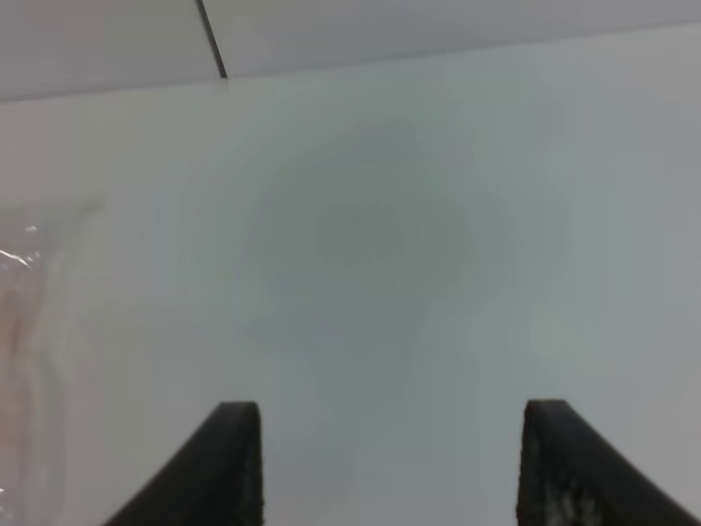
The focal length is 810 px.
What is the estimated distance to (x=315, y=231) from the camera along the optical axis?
49.4 cm

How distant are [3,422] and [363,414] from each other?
193 mm

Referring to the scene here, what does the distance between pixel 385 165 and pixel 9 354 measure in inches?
9.79

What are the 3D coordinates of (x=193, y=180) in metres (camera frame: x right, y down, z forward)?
(-0.101, -0.054, 0.528)

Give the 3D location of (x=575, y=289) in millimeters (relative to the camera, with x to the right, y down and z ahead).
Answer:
(125, 15, 451)

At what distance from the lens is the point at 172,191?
0.524 m

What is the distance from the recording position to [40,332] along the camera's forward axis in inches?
18.59

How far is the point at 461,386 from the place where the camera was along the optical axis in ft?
1.388

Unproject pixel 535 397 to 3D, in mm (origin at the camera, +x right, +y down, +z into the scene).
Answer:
(94, 68, 413)

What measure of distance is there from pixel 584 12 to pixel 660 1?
4.9cm

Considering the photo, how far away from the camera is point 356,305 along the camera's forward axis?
460 mm

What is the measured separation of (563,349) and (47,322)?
291 mm

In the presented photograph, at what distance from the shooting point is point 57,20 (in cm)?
52.2

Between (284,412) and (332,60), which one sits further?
(332,60)

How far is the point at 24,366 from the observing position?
46.0 cm

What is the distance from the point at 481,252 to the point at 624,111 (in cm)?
14.7

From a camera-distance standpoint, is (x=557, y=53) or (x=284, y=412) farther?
(x=557, y=53)

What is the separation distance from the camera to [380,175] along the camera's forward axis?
0.515m

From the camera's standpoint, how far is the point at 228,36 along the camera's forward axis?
21.26 inches

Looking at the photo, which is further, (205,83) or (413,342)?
(205,83)

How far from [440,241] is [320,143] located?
0.374ft
